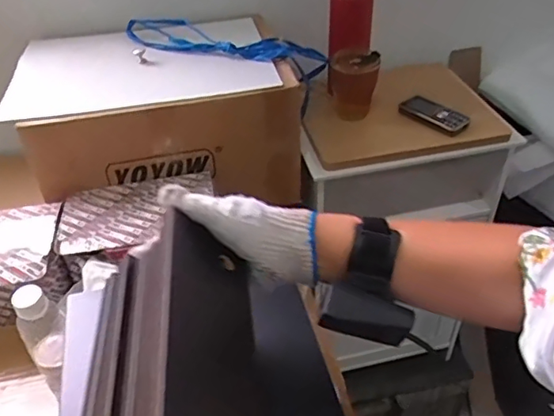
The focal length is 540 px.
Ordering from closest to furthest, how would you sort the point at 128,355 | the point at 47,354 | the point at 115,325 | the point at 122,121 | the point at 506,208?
the point at 128,355 → the point at 115,325 → the point at 47,354 → the point at 122,121 → the point at 506,208

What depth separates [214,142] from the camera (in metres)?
0.878

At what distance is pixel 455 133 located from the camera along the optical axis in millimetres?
998

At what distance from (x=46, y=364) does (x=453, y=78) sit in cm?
97.1

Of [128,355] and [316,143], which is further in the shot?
[316,143]

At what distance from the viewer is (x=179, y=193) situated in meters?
0.437

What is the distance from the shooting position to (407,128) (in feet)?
3.362

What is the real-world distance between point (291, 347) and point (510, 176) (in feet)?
2.245

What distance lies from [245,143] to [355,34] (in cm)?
37.8

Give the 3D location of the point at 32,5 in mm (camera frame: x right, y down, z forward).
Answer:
(-502, -417, 1095)

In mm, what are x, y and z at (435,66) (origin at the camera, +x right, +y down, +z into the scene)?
(341, -303, 1160)

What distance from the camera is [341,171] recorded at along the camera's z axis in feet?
3.114

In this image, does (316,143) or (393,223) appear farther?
(316,143)

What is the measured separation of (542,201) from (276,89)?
24.49 inches

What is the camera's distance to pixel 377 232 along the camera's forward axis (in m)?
0.424

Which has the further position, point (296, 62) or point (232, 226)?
point (296, 62)

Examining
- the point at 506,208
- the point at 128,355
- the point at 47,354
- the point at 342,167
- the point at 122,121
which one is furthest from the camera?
the point at 506,208

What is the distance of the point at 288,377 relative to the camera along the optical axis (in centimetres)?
59.9

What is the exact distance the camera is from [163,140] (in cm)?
86.1

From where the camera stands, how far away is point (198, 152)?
0.888 meters

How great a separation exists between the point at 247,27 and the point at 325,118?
241 millimetres

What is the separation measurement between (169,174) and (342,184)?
386mm

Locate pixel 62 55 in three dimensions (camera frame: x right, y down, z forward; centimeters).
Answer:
(-39.0, -27.8, 97.0)
